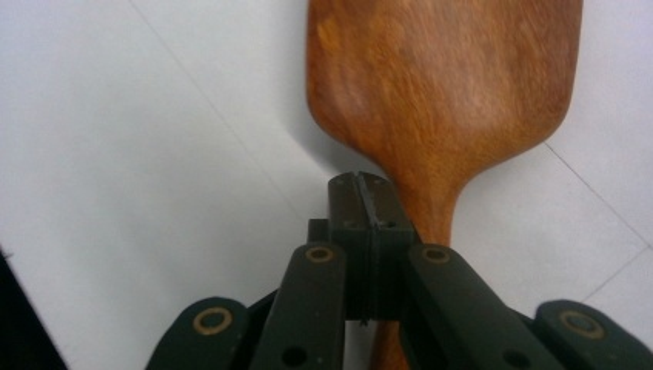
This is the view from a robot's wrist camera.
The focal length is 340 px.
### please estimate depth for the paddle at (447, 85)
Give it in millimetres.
~96 mm

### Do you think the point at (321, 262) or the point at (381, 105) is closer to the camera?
the point at (321, 262)

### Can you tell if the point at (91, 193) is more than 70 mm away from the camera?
yes

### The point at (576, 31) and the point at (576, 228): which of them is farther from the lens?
the point at (576, 228)

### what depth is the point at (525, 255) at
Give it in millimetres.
~124 mm

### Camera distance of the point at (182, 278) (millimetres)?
~134 mm

